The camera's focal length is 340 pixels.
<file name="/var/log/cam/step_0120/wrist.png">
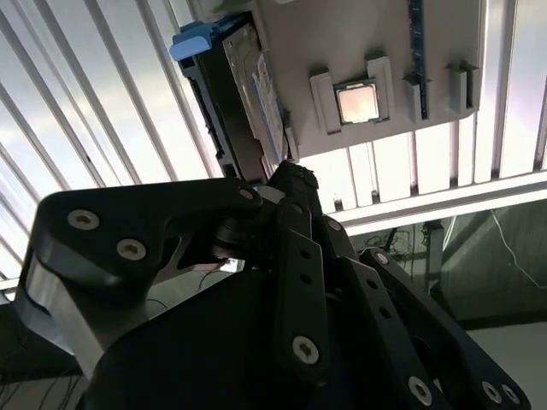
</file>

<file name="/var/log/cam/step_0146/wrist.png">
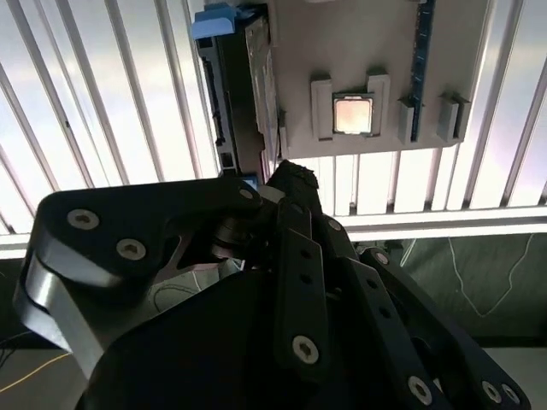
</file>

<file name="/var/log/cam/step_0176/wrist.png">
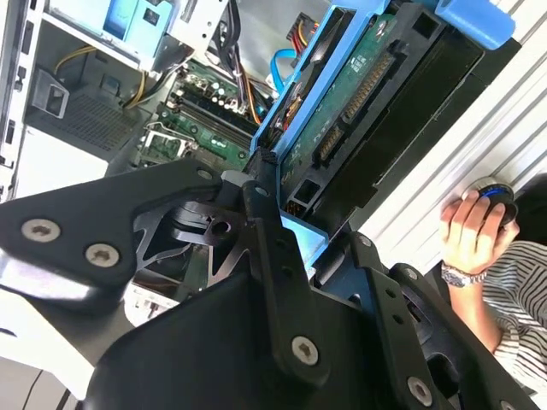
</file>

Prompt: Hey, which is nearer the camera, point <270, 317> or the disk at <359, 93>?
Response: Point <270, 317>.

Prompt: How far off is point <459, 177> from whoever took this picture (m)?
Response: 0.528 meters.

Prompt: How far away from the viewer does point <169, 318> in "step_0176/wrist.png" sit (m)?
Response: 0.065 meters.

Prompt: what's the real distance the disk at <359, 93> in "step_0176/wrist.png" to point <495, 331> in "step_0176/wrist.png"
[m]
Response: 0.787 meters.

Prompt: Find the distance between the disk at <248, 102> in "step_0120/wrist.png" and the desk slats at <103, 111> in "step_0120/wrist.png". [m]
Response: 0.222 meters.

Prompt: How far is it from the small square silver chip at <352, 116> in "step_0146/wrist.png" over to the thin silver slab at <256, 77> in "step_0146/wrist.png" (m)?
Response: 0.165 meters.

